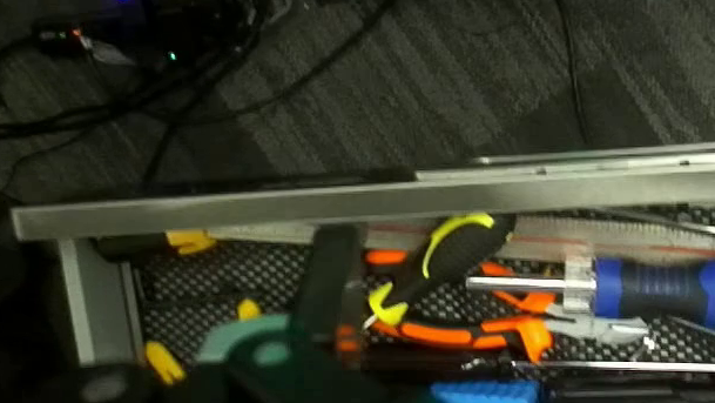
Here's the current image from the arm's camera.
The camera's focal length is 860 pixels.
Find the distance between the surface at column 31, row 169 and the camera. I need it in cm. 159.8 cm, roughly.
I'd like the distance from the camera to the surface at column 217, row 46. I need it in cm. 144.0 cm or so.
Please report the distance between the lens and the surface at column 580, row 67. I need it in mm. Maybe 1277 mm.
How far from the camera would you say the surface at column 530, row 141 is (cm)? I'd say 131.5 cm.
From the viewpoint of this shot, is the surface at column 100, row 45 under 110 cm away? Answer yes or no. No.
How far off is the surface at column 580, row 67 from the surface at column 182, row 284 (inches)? It's about 34.0 in.
